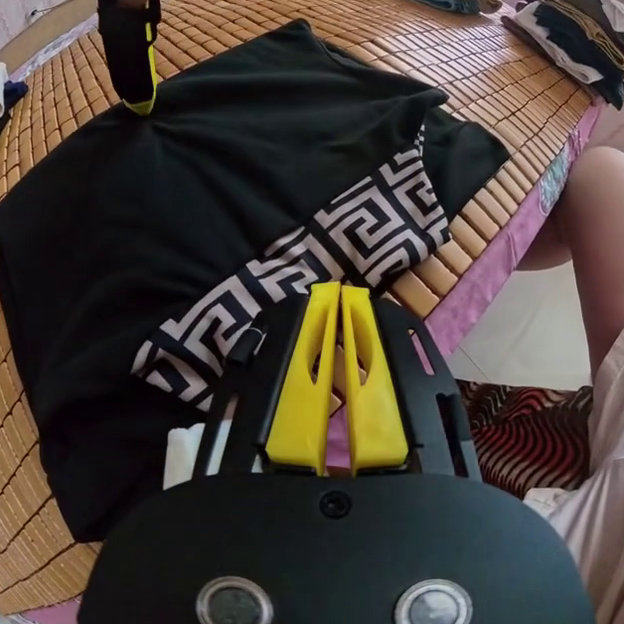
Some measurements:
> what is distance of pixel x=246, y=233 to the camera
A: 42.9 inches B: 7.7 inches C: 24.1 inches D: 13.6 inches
B
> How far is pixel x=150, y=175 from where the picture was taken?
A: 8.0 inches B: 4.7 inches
A
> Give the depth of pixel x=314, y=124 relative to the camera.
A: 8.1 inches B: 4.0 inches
A
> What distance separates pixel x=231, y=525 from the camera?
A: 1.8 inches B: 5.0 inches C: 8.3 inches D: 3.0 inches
A
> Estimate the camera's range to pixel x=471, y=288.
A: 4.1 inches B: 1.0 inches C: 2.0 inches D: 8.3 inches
D
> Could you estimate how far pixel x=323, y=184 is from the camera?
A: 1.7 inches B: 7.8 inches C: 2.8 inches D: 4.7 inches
B
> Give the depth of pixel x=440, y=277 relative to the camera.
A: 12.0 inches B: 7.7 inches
B
